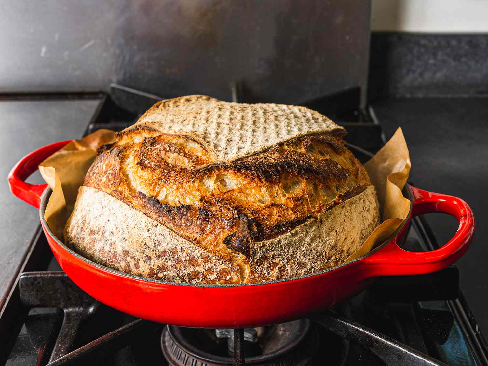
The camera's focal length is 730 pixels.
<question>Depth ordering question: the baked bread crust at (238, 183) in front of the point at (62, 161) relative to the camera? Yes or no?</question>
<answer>yes</answer>
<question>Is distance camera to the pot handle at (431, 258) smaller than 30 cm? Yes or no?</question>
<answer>no</answer>
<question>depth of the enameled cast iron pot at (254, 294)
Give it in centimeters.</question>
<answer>about 49.6 cm</answer>
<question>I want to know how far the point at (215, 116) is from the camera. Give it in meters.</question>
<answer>about 0.603 m</answer>
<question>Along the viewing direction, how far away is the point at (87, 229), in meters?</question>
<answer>about 0.571 m</answer>
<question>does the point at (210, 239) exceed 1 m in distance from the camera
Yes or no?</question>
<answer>no</answer>
